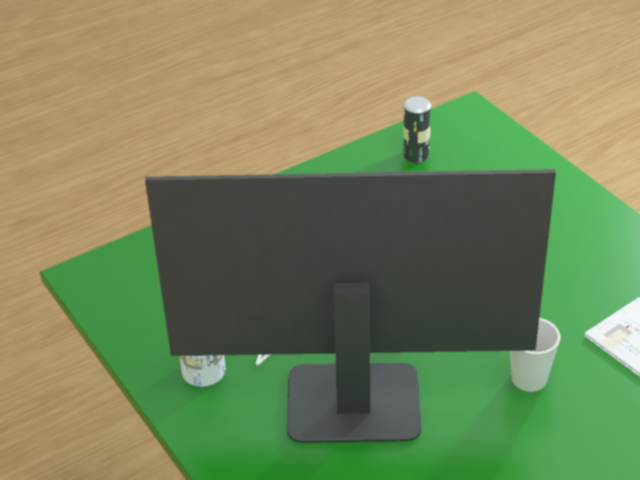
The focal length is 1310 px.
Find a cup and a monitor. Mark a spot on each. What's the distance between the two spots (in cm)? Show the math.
Cup: at (538, 362), depth: about 213.0 cm
Monitor: at (352, 279), depth: about 199.0 cm
Difference in the image plane: about 33.7 cm
Depth difference = 213.0 - 199.0 = 14.0 cm
Straight-line distance = sqrt(difference in the image plane^2 + depth difference^2) = sqrt(33.7^2 + 14.0^2) = 36.5 cm
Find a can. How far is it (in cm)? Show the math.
Position in the image: (416, 130)
Edges: (415, 163), (417, 97)
Apparent size = sqrt((417 - 415)^2 + (163 - 97)^2) = 66 px
True size: about 13.9 cm
Distance = focal length * true size / apparent size = 1310 * 13.9 / 66 = 275.9 cm
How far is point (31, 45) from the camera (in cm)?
445.0
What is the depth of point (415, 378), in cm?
220.6
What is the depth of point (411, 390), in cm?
218.5
